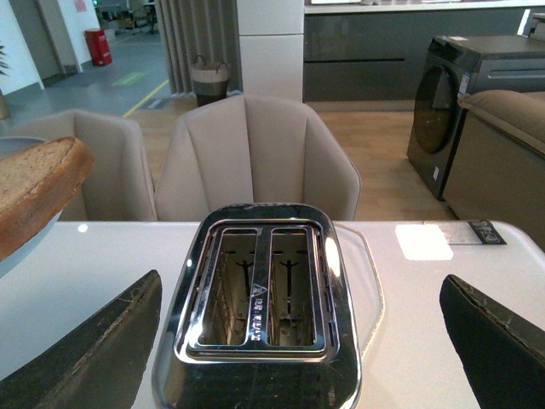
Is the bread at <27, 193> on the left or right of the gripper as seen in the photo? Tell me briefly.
Relative to the end effector, the bread at <27, 193> falls on the left.

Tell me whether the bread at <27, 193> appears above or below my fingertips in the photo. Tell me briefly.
In the photo, the bread at <27, 193> is above the fingertips.

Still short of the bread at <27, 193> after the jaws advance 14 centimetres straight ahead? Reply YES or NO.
NO

